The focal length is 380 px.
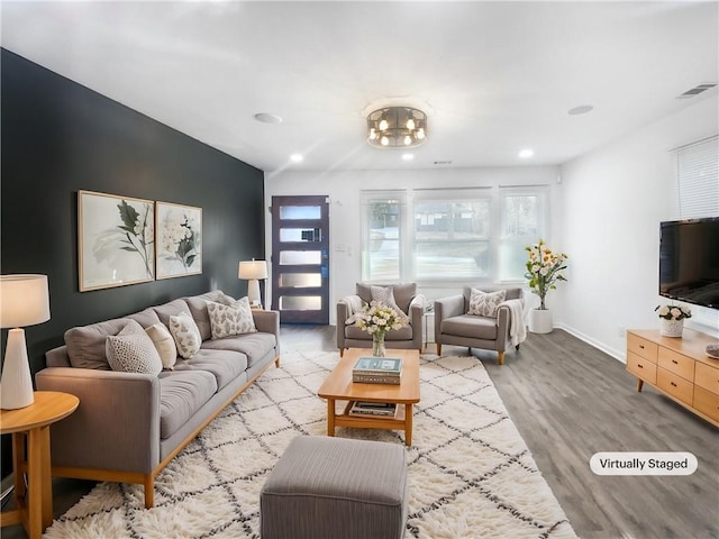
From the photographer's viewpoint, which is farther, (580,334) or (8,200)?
(580,334)

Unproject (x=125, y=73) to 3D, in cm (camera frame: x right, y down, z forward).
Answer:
(-162, -135, 265)

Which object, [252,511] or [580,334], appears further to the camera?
[580,334]

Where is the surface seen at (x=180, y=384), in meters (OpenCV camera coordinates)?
(-1.16, 0.75, 2.50)

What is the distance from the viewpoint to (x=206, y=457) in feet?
8.12

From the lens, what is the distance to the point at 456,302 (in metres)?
4.84

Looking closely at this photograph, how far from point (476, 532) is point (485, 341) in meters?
2.73

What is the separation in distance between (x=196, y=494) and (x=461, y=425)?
183 cm

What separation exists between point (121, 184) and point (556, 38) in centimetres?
335

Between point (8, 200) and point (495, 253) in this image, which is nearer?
point (8, 200)

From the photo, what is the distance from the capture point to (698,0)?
190cm

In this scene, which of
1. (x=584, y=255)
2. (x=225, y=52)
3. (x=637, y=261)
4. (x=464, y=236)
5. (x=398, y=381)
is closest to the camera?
(x=225, y=52)

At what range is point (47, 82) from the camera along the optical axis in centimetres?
255

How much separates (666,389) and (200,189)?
4.88m

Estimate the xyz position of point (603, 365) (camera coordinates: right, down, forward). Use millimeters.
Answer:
(2670, 1050, 4195)

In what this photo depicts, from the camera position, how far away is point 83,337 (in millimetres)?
2398

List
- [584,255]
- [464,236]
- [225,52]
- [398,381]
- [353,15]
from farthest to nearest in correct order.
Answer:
[464,236] > [584,255] > [398,381] > [225,52] > [353,15]

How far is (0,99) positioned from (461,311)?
15.0ft

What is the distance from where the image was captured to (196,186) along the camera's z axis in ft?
14.3

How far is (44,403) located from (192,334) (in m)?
1.26

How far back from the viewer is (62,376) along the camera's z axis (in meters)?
2.15

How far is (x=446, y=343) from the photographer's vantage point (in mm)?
4590

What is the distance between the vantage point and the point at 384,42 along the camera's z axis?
2.22 metres
